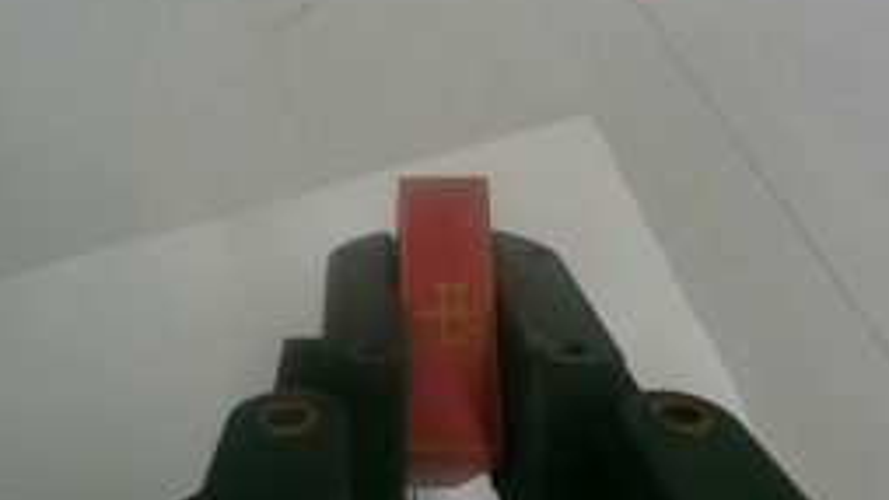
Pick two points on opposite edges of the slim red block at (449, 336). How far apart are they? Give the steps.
Real size ≈ 3.8 cm
Edges: (442, 181), (457, 485)
Apparent size = sqrt((457 - 442)^2 + (485 - 181)^2) = 304 px
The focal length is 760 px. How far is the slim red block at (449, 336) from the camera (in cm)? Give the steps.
Depth = focal length * real size / apparent size = 760 * 3.8 / 304 = 9.5 cm
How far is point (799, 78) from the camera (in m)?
0.180
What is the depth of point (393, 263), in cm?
9.7
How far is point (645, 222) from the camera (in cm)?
16.4
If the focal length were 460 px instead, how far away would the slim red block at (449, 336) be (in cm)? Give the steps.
Depth = focal length * real size / apparent size = 460 * 3.8 / 304 = 5.8 cm
